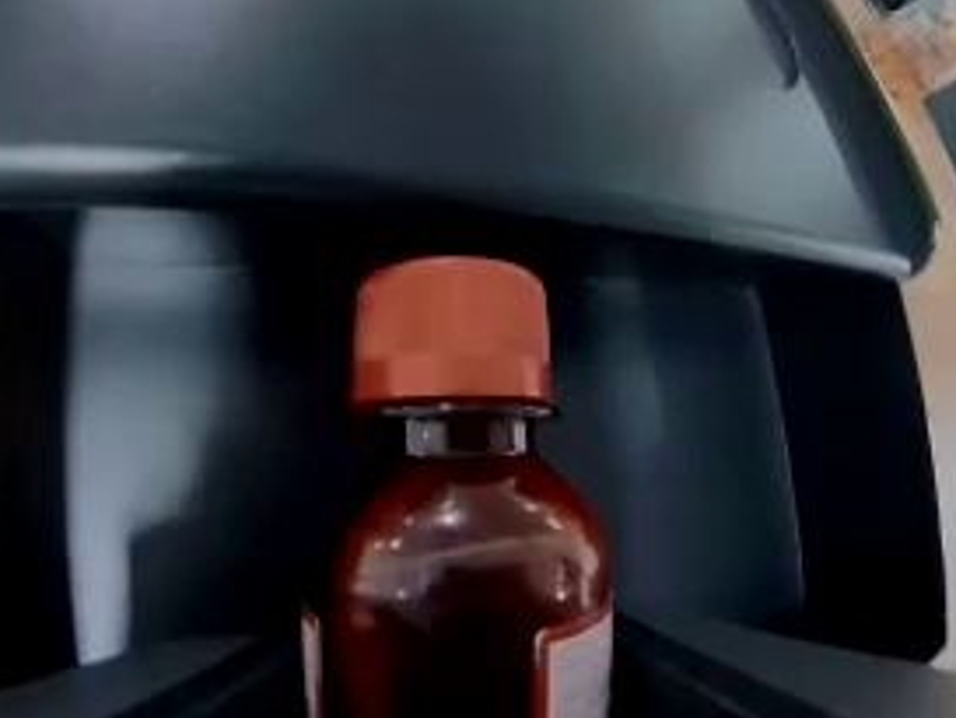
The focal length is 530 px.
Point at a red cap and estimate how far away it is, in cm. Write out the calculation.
Location: (442, 330)
Edges: (450, 257), (453, 397)
Apparent size = √((453 - 450)² + (397 - 257)²) = 140 px
Actual size ≈ 2.5 cm
Distance = focal length × actual size / apparent size = 530 × 2.5 / 140 = 9.5 cm
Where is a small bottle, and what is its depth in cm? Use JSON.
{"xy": [467, 660], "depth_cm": 8.0}
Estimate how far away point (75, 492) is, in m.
0.10
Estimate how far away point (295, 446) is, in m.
0.12
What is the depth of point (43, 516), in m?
0.09
